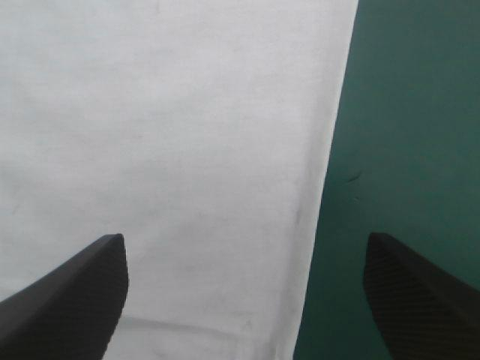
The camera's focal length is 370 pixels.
Operator: Project the fingertip-to-shirt at <166, 150> vector onto the approach axis: how long is it? Reply in plain English.
Robot: 0.077m or so.
Operator: From fingertips to the cover at <180, 165>, what's the distance? Reply in plain English.
Robot: 0.082m.
Operator: left or right of the gripper, the shirt at <166, 150>? Reply in plain English.
Robot: Left, no doubt.
